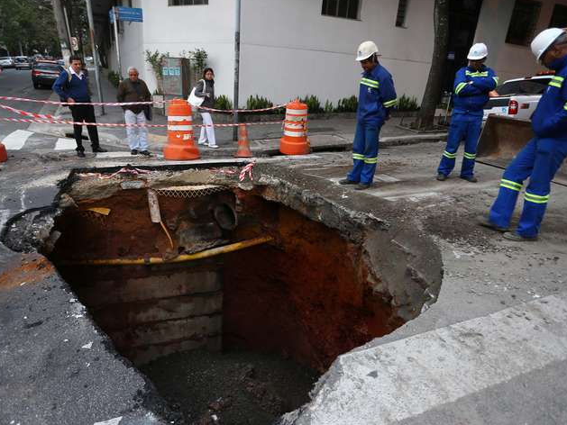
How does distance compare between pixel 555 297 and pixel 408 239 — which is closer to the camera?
pixel 555 297

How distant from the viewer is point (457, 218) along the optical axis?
183 inches

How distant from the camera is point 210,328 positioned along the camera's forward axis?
25.0 ft

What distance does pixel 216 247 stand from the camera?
6.67 m

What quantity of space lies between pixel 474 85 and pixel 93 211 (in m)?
5.96

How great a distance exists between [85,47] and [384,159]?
60.4 m

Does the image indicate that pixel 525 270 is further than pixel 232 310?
No

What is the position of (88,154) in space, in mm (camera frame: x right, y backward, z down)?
(-3870, -7456, -1155)

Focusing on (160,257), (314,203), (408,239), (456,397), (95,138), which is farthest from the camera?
(95,138)

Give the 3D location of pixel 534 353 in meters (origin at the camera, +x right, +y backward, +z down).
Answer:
(1.61, -2.51, 0.90)

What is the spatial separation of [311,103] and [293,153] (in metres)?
5.12

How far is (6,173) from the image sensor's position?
241 inches

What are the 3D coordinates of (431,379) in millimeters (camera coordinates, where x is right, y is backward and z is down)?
(856, -2257, 971)

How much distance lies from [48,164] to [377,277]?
19.5 feet

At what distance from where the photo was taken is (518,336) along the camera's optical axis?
2.66 m

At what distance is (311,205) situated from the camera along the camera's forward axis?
213 inches

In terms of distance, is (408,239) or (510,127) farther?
(510,127)

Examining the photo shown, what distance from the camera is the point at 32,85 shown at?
23.7 metres

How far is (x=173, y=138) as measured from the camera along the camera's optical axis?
7174 mm

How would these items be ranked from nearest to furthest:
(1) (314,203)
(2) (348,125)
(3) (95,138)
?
(1) (314,203), (3) (95,138), (2) (348,125)

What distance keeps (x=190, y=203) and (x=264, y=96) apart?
6.49m

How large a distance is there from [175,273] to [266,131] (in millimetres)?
5684

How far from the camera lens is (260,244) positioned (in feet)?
22.4
